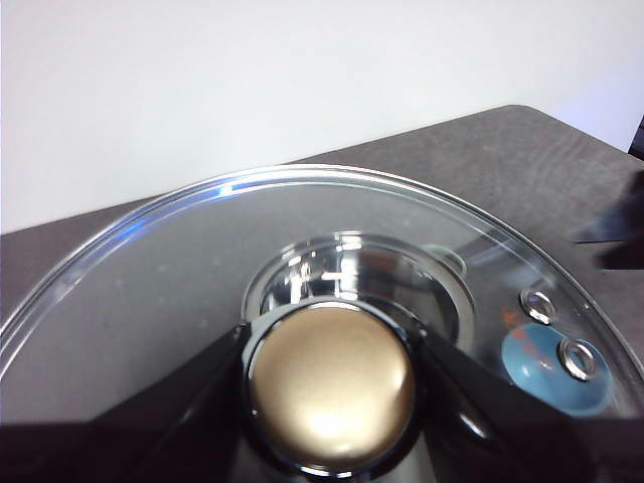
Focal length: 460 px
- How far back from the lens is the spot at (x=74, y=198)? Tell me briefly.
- 79.8 cm from the camera.
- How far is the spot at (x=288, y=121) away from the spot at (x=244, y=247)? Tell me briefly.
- Around 75.1 cm, point to point.
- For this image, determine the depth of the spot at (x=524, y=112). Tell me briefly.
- It's about 112.8 cm away.
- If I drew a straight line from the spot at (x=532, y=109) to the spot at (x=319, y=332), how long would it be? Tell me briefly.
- About 121.3 cm, straight-line.
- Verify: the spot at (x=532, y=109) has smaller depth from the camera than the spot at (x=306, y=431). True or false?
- false
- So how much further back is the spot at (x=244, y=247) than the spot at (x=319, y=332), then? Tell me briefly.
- About 8.8 cm.
